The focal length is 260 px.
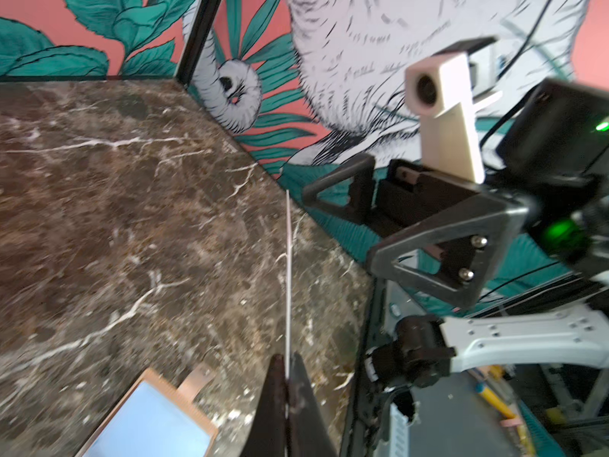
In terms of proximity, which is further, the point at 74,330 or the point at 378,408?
the point at 378,408

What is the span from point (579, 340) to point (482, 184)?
346mm

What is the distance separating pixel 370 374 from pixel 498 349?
0.642 ft

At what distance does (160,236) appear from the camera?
37.4 cm

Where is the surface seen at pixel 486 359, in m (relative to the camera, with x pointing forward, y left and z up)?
(0.395, -0.258, -0.175)

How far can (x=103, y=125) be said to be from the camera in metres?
0.414

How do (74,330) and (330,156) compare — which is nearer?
(74,330)

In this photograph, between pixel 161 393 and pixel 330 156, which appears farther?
pixel 330 156

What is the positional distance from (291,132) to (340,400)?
565 millimetres

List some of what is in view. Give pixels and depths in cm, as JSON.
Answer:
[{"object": "tan card holder", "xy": [184, 402], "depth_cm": 28.3}]

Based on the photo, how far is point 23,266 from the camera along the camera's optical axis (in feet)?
0.831

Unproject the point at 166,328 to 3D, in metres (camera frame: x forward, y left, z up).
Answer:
(0.314, 0.175, -0.118)

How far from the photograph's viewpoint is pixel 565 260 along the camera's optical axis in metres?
0.241

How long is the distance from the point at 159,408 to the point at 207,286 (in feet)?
0.494

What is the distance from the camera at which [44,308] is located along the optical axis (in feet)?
0.815

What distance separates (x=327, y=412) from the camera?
39.7 centimetres

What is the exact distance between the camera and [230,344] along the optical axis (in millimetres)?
356

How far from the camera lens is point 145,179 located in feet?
1.350
